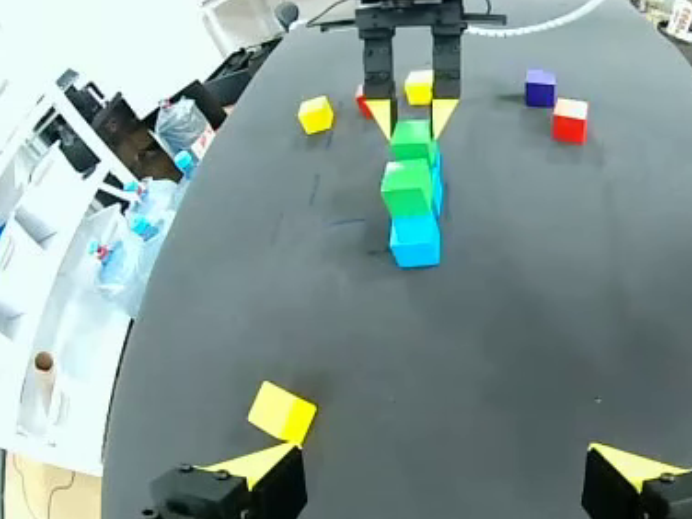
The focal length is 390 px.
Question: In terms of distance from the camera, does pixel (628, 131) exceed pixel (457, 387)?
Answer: Yes.

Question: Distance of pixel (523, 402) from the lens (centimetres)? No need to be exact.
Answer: Approx. 21 centimetres.

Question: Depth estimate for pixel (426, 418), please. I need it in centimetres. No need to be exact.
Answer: Approx. 22 centimetres.

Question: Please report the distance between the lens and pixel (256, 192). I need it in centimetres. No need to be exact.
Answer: Approx. 43 centimetres.

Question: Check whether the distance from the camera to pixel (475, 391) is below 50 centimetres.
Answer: Yes.

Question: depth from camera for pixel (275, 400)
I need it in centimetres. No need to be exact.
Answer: Approx. 24 centimetres.

